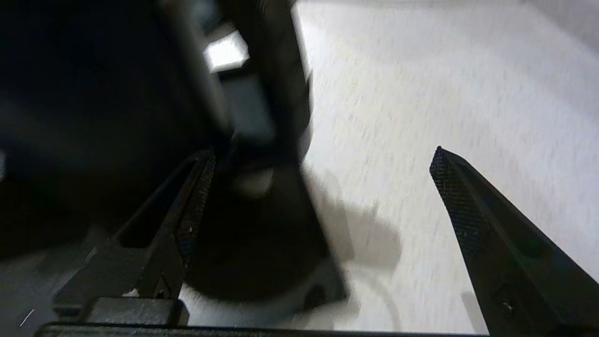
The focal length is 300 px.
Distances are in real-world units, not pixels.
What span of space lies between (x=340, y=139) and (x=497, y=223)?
0.637 ft

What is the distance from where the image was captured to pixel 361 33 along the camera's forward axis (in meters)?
0.356

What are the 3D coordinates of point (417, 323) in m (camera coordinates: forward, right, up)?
(0.190, 0.073, -0.097)

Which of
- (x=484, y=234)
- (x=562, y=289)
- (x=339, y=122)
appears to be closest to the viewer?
(x=562, y=289)

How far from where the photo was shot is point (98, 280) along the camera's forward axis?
0.064m

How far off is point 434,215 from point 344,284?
0.089 meters

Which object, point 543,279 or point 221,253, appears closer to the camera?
point 543,279

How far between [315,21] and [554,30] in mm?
286

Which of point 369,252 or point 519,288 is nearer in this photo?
point 519,288

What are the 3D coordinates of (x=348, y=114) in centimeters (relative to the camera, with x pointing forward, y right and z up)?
(28.7, 4.5, 5.2)

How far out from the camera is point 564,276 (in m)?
0.066

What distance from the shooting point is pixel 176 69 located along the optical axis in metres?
0.147

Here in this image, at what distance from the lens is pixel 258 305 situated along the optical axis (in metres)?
0.189

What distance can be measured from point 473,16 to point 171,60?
1.280 ft

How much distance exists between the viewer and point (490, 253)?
0.266 ft

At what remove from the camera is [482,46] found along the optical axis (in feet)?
1.132

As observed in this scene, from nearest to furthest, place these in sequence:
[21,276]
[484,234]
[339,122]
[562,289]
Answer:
[562,289]
[484,234]
[21,276]
[339,122]

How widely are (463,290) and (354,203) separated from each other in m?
0.093

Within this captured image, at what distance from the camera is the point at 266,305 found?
7.47 inches

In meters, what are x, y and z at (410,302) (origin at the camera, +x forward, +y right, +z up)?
(0.197, 0.071, -0.086)

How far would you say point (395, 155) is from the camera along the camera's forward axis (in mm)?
260

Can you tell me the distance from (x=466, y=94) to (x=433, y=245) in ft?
0.559

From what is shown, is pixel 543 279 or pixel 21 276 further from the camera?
pixel 21 276
